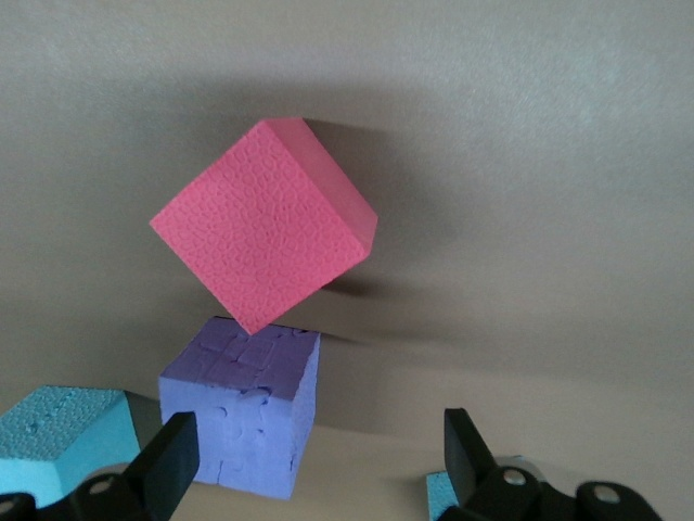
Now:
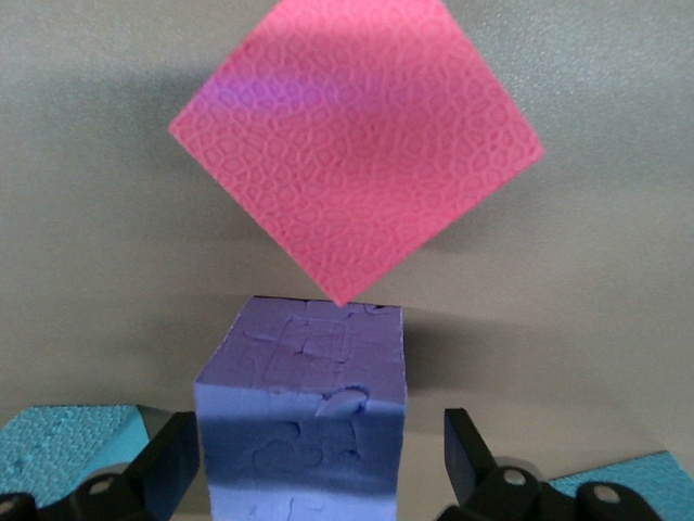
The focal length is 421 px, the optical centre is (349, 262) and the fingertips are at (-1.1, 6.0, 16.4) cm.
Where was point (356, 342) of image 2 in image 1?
[275, 356]
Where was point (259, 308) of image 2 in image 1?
[215, 326]
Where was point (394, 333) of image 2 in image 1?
[305, 352]
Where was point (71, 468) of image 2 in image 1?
[71, 432]
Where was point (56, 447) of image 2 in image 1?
[62, 416]
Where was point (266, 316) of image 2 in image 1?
[218, 332]
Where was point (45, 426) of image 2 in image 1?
[54, 400]
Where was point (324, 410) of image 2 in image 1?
[241, 401]
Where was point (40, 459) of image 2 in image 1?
[50, 424]
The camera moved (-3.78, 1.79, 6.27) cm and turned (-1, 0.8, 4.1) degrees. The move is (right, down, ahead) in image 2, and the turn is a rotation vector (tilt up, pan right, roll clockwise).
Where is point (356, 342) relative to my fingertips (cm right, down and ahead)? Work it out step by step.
Match in image 1: (275, 356)
Lens distortion: small
Corrected for the turn = (275, 356) rotated by (1, -0.8, -4.1) degrees = (276, 354)
Parallax in x = 276 - 356 = -80 px
Pixels from centre = 276 - 349 = -73 px
Depth = (focal length · move right - pixels from centre · move ahead) / parallax = (421 · (-3.78) - (-73) · 6.27) / (-80) = (-1591.38 - (-457.71)) / (-80) = -1133.67 / (-80) = 14.2 cm
Right of the camera = (x - centre x) · depth / focal length = (356 - 349) · 14.2 / 421 = 0.2 cm
Down from the camera = (y - centre y) · depth / focal length = (342 - 262) · 14.2 / 421 = 2.7 cm
Offset = (right, down, depth) - fingertips = (0.2, 2.7, 14.2) - (-1.1, 6.0, 16.4) = (1.3, -3.3, -2.2) cm
Is that point where the fingertips would close? no
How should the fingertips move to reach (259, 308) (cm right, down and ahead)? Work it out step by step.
Match in image 1: (215, 326)
Lens distortion: small
Corrected for the turn = (215, 326) rotated by (1, -0.8, -4.1) degrees = (214, 328)
Parallax in x = 214 - 259 = -45 px
Pixels from centre = 214 - 349 = -135 px
Depth = (focal length · move right - pixels from centre · move ahead) / parallax = (421 · (-3.78) - (-135) · 6.27) / (-45) = (-1591.38 - (-846.45)) / (-45) = -744.93 / (-45) = 16.6 cm
Right of the camera = (x - centre x) · depth / focal length = (259 - 349) · 16.6 / 421 = -3.5 cm
Down from the camera = (y - centre y) · depth / focal length = (308 - 262) · 16.6 / 421 = 1.8 cm
Offset = (right, down, depth) - fingertips = (-3.5, 1.8, 16.6) - (-1.1, 6.0, 16.4) = (-2.4, -4.2, 0.2) cm
Is that point where the fingertips would close? no
